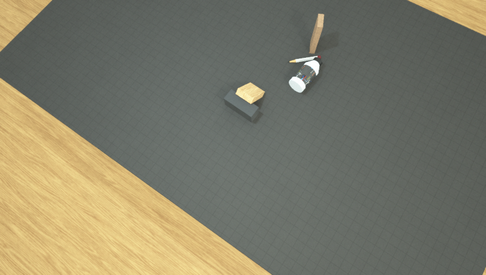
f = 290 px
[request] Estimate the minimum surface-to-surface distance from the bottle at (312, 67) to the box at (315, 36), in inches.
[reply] 1.2
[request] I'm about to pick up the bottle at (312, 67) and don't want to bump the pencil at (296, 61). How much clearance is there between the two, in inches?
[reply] 0.5
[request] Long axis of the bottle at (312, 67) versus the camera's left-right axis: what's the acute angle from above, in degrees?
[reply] 49
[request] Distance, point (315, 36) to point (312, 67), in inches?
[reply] 3.5
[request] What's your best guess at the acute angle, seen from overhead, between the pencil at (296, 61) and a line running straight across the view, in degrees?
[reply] 9
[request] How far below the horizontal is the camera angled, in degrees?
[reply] 73
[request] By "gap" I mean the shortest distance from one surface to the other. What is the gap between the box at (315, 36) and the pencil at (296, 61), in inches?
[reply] 0.5
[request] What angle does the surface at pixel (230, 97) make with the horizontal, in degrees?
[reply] 0
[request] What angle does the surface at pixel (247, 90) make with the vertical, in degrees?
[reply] 47
